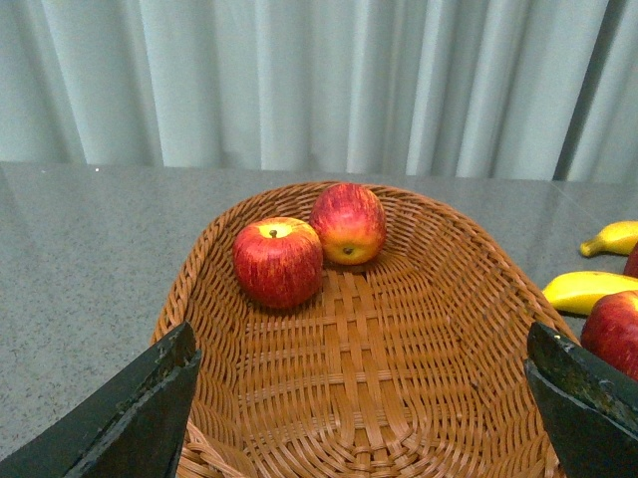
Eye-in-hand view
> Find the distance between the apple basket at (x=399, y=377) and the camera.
Roughly 26.6 centimeters.
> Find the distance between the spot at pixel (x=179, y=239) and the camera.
Roughly 44.6 centimeters.
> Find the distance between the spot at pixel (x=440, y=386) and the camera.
Roughly 26.1 centimeters.
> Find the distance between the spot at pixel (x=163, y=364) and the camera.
Roughly 8.0 centimeters.
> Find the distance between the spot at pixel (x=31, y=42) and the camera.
Roughly 60.9 centimeters.
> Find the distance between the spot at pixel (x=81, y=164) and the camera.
Roughly 66.3 centimeters.
